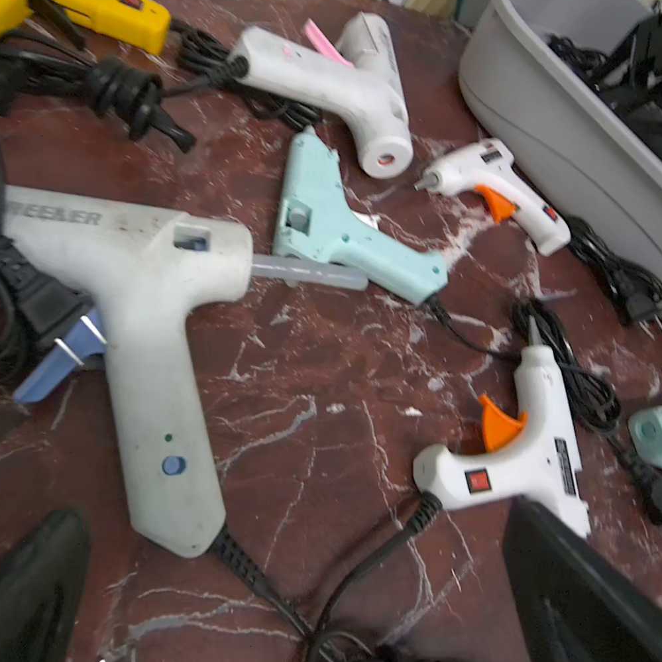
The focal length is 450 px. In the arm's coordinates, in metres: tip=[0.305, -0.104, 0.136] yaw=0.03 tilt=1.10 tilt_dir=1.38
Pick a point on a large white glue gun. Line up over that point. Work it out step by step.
Large white glue gun: pixel (142, 301)
Where the gripper would land: (196, 549)
Error right in the picture ≈ -0.037 m
Error up in the picture ≈ 0.088 m
Picture right, in the arm's axes = (cos(yaw), sin(yaw)) = (cos(0.03), sin(0.03)) = (1.000, 0.030)
Picture up, in the arm's axes = (-sin(yaw), cos(yaw)) = (-0.030, 1.000)
Move = error right * picture right + error up * picture up = -0.037 * (1.000, 0.030) + 0.088 * (-0.030, 1.000) = (-0.040, 0.087) m
New position = tip + move = (0.305, -0.104) + (-0.040, 0.087) = (0.265, -0.017) m
Distance to move = sqrt((-0.040)^2 + 0.087^2) = 0.096 m
Lined up already (within 0.02 m)? 0.096 >= 0.02, so no
